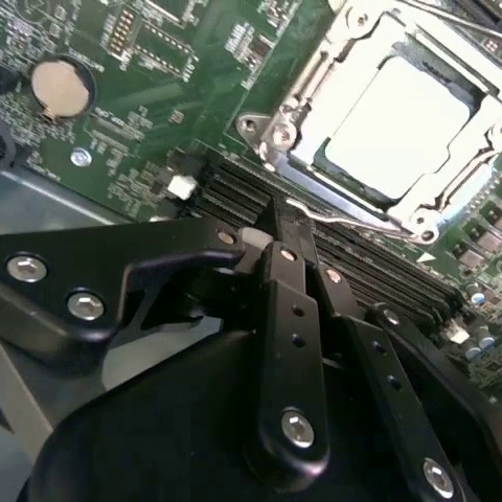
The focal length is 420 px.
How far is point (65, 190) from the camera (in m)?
0.176
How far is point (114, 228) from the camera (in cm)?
9.1
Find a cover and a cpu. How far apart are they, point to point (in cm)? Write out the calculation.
Cover: pixel (461, 173), depth ~ 16.5 cm
Cpu: pixel (398, 119), depth ~ 15.2 cm
Offset in the image plane ~ 3.4 cm
Depth offset = 16.5 - 15.2 = 1.3 cm
Total distance = sqrt(offset in the image plane**2 + depth offset**2) = sqrt(3.4**2 + 1.3**2) = 3.6 cm
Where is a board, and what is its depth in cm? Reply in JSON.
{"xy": [154, 94], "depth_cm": 15.5}
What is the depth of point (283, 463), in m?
0.057
